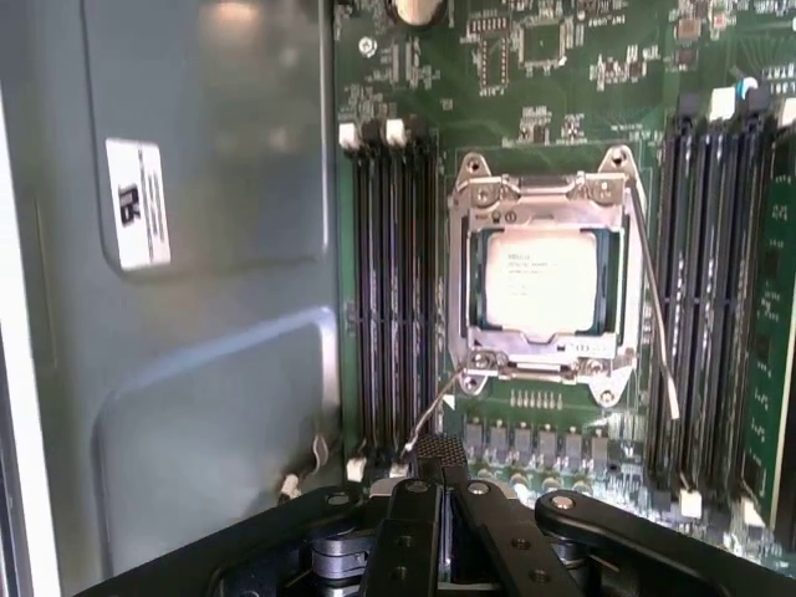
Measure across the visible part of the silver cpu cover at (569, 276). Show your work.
Physical size ≈ 8.0 cm
Endpoints: (448, 276), (653, 276)
Apparent size = 653 − 448 = 205 px
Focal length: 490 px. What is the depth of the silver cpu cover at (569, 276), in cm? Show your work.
Depth = focal length × physical size / apparent size = 490 × 8.0 / 205 = 19.1 cm
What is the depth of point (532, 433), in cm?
20.9
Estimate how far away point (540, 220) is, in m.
0.19
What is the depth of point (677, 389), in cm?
18.9
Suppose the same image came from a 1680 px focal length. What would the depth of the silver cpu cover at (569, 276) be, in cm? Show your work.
Depth = focal length × physical size / apparent size = 1680 × 8.0 / 205 = 65.6 cm
